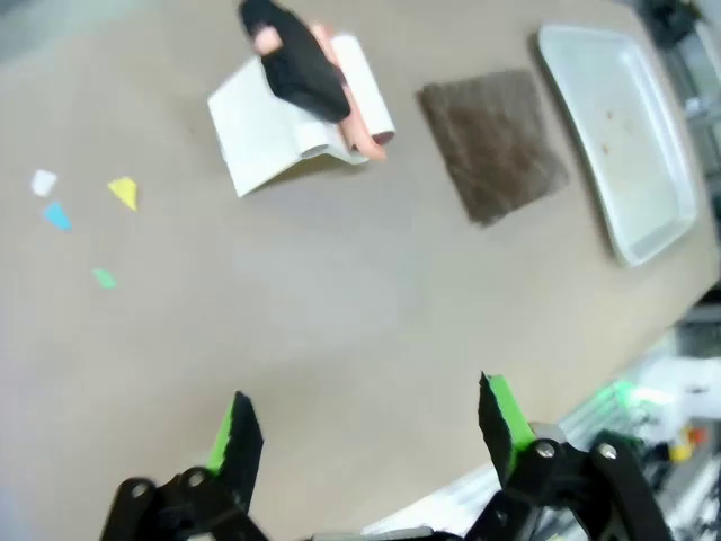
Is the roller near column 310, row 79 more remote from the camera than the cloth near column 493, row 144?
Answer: No.
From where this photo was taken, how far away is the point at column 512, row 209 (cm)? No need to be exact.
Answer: 42
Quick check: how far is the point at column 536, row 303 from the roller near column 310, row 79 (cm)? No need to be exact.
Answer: 35
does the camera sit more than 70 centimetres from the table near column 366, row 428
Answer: No.
